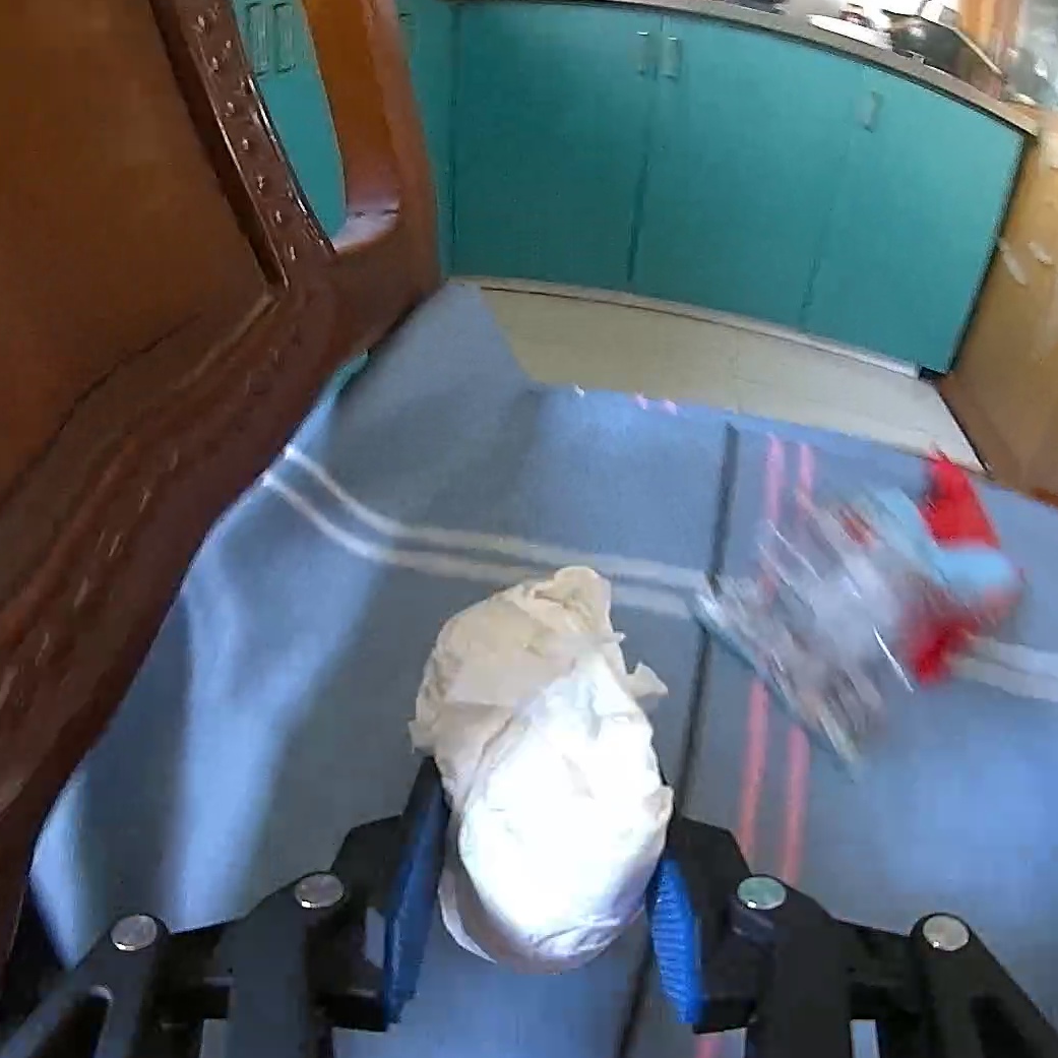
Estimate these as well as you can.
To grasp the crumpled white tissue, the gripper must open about 0.034 meters.
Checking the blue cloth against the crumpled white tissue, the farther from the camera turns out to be the blue cloth.
